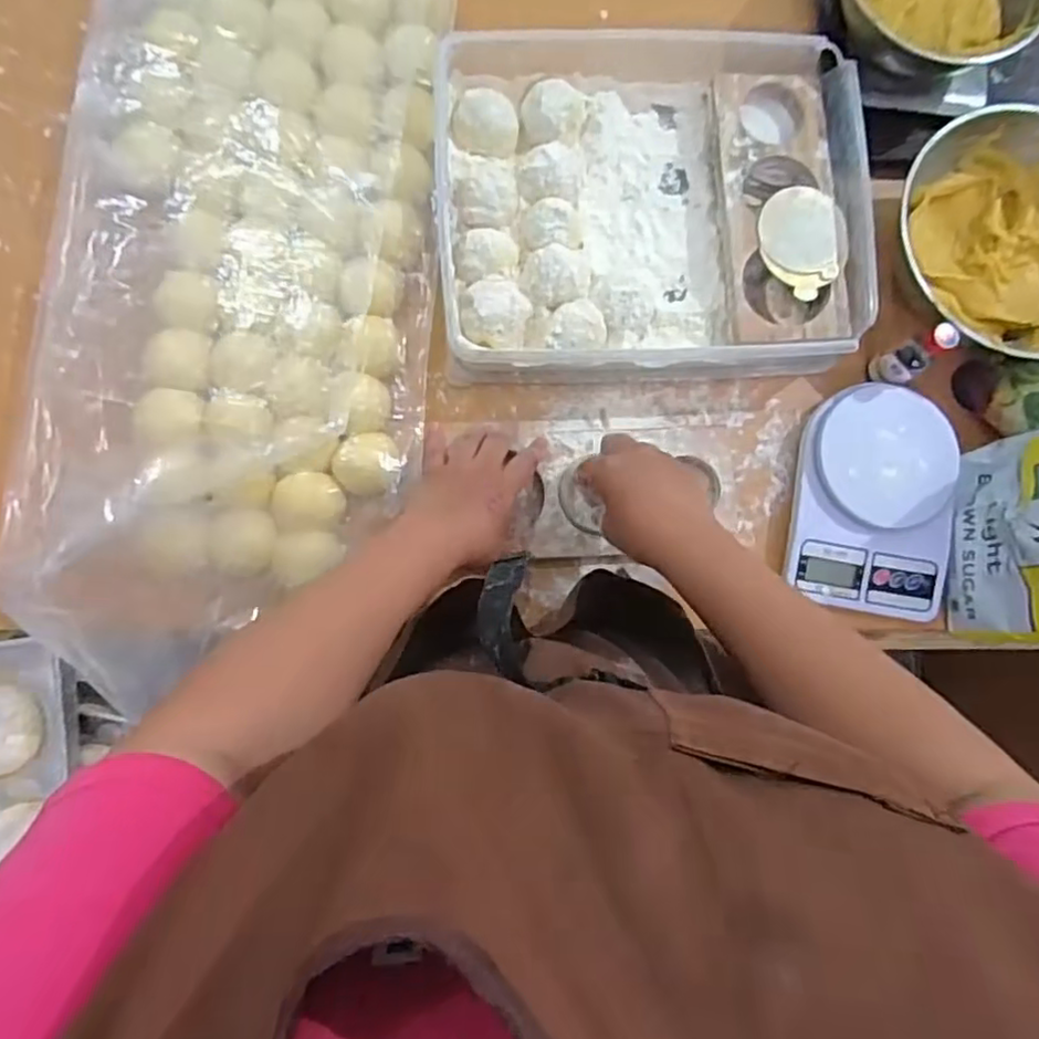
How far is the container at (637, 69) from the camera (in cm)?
61.4
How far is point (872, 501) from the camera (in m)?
0.589
